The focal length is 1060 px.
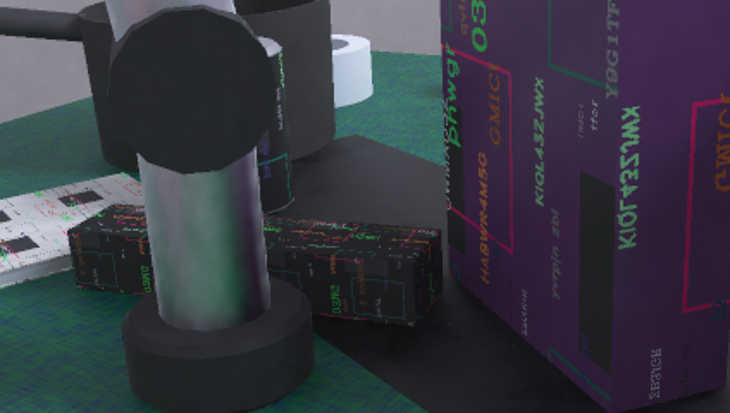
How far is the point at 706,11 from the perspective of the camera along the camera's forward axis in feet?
1.310

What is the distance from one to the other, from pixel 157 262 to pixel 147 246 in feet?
0.385

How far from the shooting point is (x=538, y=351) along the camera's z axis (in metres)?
0.500

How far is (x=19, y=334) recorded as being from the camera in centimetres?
55.2

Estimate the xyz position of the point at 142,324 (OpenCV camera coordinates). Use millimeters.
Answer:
(-100, 53, 473)

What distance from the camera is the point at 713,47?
40.5 centimetres

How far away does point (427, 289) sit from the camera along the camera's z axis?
1.791ft

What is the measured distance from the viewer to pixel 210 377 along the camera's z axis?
1.475 feet

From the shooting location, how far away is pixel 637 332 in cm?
43.4

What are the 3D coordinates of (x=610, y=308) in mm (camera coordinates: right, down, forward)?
(98, 41, 428)

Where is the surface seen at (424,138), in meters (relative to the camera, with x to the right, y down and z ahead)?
(0.048, -0.055, 0.859)

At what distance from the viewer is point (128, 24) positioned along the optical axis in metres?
0.422

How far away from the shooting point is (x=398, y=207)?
70.4 centimetres
